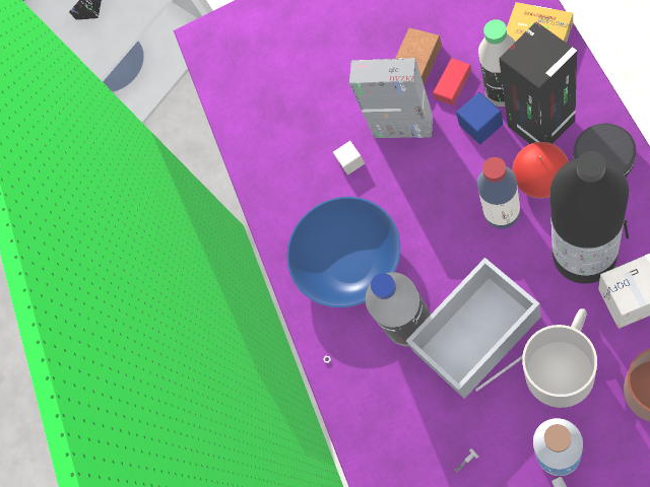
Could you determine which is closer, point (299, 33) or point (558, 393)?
point (558, 393)

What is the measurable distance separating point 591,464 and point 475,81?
590 millimetres

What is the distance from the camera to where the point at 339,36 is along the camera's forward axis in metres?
1.439

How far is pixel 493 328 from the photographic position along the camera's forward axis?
3.994 ft

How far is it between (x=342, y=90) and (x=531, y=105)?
348mm

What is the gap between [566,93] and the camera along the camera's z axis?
1185mm

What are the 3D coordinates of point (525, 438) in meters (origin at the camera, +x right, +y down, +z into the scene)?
(0.267, 0.260, 1.162)

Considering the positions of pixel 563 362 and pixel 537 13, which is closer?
pixel 563 362

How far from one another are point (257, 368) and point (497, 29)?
2.806 feet

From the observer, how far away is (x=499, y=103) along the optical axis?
1320mm

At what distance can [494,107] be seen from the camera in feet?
4.192

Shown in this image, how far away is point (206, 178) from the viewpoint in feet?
7.773

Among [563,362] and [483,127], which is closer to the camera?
[563,362]

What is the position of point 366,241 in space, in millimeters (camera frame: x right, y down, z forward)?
(61, -2, 1305)

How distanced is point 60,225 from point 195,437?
34.7cm

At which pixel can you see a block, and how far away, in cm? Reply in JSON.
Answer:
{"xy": [479, 118], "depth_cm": 127.8}

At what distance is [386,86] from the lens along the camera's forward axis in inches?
47.29

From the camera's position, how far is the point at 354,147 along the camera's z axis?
1331 millimetres
